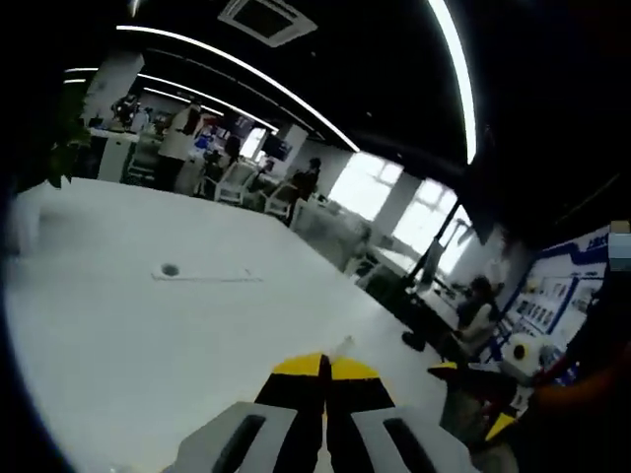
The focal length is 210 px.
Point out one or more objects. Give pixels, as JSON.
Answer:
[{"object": "seated person", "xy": [470, 313]}, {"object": "white table", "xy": [148, 326]}]

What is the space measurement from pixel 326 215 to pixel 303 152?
249.58 inches

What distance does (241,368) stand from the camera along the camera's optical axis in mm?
269

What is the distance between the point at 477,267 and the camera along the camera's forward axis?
362.3cm

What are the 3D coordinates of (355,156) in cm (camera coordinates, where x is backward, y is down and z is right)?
(-546.0, -289.8, 83.8)

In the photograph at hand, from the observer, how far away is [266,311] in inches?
16.92

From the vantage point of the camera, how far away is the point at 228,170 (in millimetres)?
2122

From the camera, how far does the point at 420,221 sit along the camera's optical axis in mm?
4483

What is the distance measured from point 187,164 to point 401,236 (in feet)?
14.747

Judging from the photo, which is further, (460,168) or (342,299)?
(460,168)

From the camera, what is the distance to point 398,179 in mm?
4813

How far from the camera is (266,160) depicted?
10.793 ft

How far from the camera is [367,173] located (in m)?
5.263

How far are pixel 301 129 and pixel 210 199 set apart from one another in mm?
4726

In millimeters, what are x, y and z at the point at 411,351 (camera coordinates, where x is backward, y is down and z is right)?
(-572, 296, 269)

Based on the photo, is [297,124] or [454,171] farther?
[297,124]

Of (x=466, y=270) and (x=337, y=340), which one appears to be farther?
(x=466, y=270)

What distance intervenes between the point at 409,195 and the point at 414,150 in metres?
1.192
